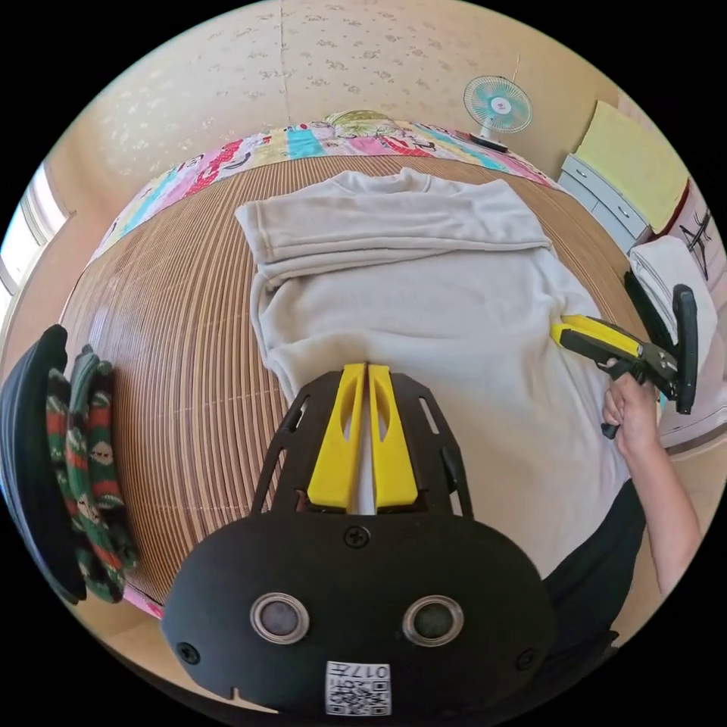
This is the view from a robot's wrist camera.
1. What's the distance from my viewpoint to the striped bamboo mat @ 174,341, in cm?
Looks like 19.3 cm.
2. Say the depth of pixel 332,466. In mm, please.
70 mm, roughly.
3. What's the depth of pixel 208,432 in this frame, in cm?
Estimated at 16.1 cm.
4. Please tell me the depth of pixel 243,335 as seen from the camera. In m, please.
0.196 m from the camera.
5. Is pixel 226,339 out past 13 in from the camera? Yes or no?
No.
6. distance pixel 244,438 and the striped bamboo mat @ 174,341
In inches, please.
Around 6.2 in.
